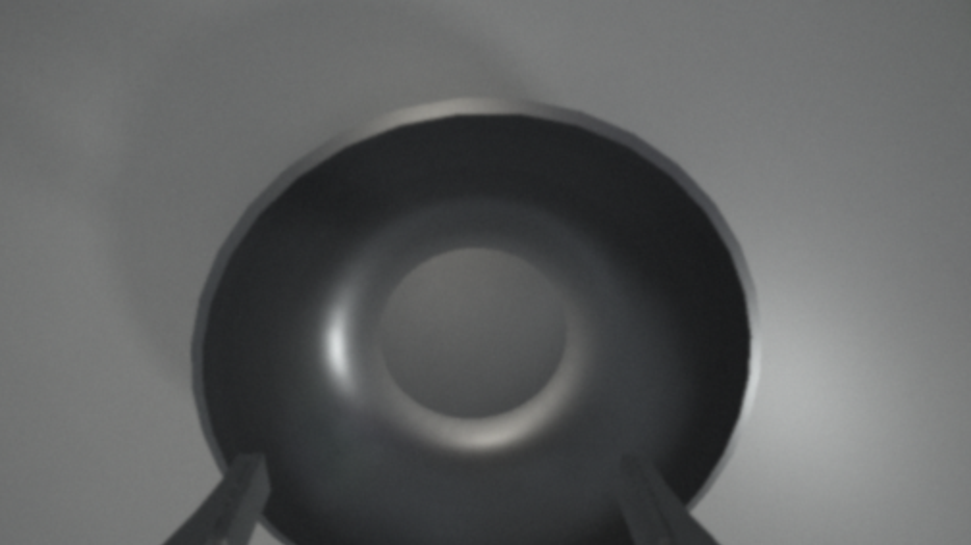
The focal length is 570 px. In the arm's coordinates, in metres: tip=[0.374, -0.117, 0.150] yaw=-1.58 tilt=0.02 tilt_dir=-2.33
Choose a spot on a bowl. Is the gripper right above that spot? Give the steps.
Bowl: at (474, 347)
Spot straight below the gripper: (439, 334)
Error right in the image ≈ 0.011 m
Error up in the image ≈ -0.005 m
Image right, in the arm's axes = (cos(yaw), sin(yaw)) = (cos(-1.58), sin(-1.58)) = (-0.009, -1.000)
Image up, in the arm's axes = (-sin(yaw), cos(yaw)) = (1.000, -0.009)
Move = error right × image right + error up × image up = 0.011 × (-0.009, -1.000) + (-0.005) × (1.000, -0.009) = (-0.005, -0.011) m
Target = tip + move = (0.374, -0.117) + (-0.005, -0.011) = (0.369, -0.128) m
Length of the move = √((-0.005)² + (-0.011)²) = 0.012 m
Lined up (within 0.02 m)? 0.012 < 0.02, so yes
